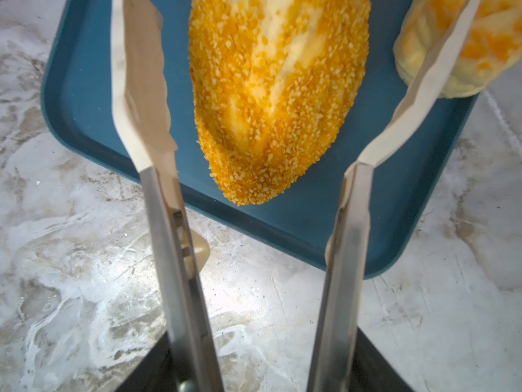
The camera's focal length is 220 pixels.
In the gripper's forward direction, the gap from the tips to the pale ridged bun at (484, 45) measures 6.3 cm.
For the fingers to line up with the pale ridged bun at (484, 45), the hand should shift 10.9 cm to the right.
In the wrist camera image, the vertical offset of the pale ridged bun at (484, 45) from the gripper's pointing line is 10.0 cm up.
